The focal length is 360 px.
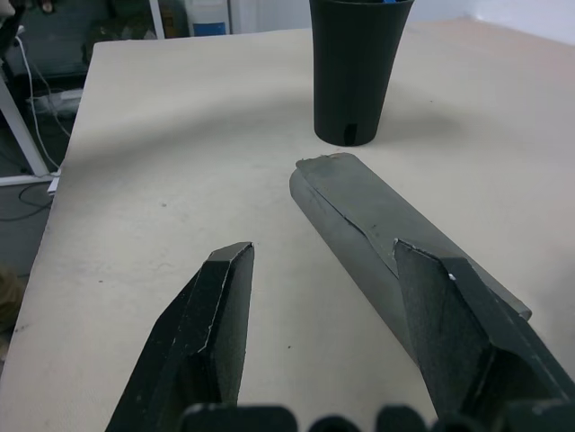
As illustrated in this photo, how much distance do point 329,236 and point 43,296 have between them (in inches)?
6.40

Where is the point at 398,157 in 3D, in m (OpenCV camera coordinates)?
(0.097, -0.050, 0.298)

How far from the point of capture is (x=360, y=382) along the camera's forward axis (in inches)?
6.10

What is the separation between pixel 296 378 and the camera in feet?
0.511

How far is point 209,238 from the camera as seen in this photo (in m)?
0.224

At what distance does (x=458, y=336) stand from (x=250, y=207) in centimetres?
19.2

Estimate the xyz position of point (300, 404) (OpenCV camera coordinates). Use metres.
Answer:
(0.007, 0.078, 0.147)

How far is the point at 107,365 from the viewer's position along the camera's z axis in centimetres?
16.2

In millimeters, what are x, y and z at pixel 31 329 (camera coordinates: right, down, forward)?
(-125, 56, 175)

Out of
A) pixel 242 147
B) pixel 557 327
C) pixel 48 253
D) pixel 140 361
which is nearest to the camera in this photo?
pixel 140 361

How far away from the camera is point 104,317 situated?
0.182m

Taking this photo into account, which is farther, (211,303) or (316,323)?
(316,323)

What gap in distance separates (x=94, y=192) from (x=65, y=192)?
0.90 inches

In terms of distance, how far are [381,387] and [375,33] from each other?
9.04 inches

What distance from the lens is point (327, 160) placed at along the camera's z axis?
23.8 centimetres

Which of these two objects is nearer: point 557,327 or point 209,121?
point 557,327

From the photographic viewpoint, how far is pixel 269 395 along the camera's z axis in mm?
150

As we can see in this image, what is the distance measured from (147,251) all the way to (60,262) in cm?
5.1

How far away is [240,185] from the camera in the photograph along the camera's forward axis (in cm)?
26.9

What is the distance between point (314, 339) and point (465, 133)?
266 mm

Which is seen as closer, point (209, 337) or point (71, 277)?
point (209, 337)

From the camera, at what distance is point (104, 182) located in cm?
27.4

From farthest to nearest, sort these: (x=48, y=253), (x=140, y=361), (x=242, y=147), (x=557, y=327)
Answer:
(x=242, y=147), (x=48, y=253), (x=557, y=327), (x=140, y=361)
